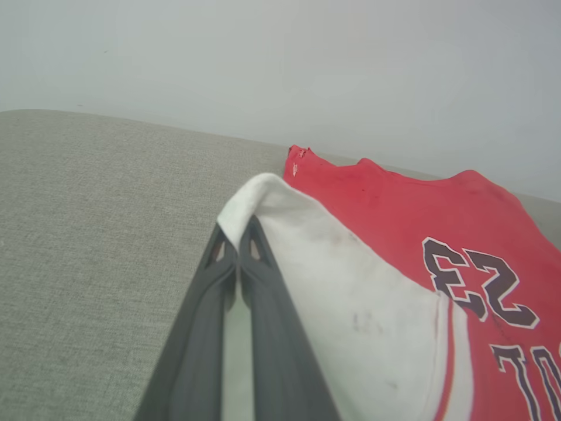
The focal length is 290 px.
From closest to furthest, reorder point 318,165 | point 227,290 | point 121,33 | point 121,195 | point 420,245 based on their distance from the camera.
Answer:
1. point 227,290
2. point 121,195
3. point 420,245
4. point 318,165
5. point 121,33

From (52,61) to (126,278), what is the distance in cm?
55.2

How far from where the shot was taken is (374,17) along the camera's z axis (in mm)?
482

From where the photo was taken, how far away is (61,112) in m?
0.39

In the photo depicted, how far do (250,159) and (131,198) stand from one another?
6.43 inches

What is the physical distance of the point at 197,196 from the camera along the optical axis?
0.923 feet

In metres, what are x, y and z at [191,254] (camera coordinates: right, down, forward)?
(-0.071, 0.035, 0.224)

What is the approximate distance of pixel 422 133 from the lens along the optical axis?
2.041 ft

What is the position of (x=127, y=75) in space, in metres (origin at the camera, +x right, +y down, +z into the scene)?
(-0.294, -0.261, 0.514)

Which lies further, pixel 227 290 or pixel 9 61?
pixel 9 61

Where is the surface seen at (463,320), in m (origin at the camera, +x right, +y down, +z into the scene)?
(0.144, 0.087, 0.239)

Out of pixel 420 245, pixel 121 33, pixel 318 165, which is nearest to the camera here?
pixel 420 245

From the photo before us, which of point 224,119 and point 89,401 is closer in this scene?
point 89,401

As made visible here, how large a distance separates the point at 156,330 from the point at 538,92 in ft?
2.54

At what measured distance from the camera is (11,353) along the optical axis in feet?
0.47

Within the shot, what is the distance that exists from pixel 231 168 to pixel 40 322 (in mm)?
232

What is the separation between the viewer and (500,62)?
541 mm

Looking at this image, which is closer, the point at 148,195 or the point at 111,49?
the point at 148,195

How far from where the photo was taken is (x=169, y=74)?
20.36 inches

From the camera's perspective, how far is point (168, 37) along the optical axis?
478 millimetres

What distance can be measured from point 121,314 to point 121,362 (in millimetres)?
29

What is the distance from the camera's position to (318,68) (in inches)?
20.75

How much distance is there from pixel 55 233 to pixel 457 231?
39.0 cm
